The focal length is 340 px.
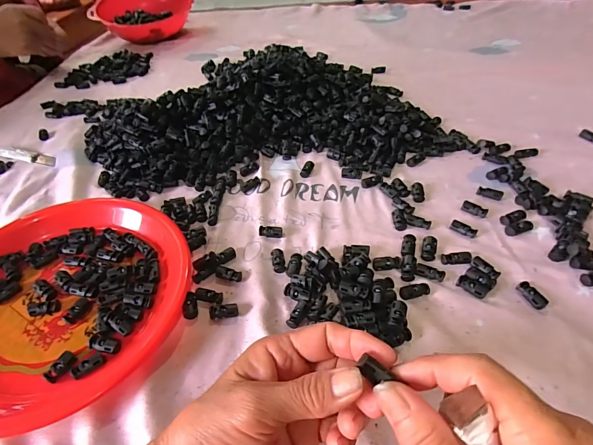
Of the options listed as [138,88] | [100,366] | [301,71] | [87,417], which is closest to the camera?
[87,417]

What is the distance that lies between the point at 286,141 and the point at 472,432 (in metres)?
0.424

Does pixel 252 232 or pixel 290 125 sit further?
pixel 290 125

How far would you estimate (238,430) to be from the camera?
170mm

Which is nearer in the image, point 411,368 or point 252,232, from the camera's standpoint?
point 411,368

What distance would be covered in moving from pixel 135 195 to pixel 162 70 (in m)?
0.413

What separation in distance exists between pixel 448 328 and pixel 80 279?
1.194 ft

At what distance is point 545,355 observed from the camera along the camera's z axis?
0.300 meters

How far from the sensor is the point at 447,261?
367 millimetres

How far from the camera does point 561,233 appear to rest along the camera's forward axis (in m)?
0.392

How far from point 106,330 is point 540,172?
0.540 m

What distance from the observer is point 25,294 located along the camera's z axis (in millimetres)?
324

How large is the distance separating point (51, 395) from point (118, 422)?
0.211 feet

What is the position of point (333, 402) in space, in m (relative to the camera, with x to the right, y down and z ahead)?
(0.019, 0.096, 0.177)

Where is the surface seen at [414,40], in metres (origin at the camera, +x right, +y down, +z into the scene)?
(0.253, -0.395, 0.801)

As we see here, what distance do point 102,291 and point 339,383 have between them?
0.261m

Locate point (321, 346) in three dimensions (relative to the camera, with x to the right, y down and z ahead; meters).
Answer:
(0.015, 0.077, 0.210)

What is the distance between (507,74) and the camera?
0.675 metres

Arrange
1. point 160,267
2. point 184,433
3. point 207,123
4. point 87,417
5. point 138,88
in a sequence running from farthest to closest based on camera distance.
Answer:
point 138,88
point 207,123
point 160,267
point 87,417
point 184,433

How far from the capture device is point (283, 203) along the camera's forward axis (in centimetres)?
43.3

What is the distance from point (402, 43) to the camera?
2.598 ft

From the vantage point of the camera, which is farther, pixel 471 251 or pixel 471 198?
pixel 471 198

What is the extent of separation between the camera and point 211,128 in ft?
1.630
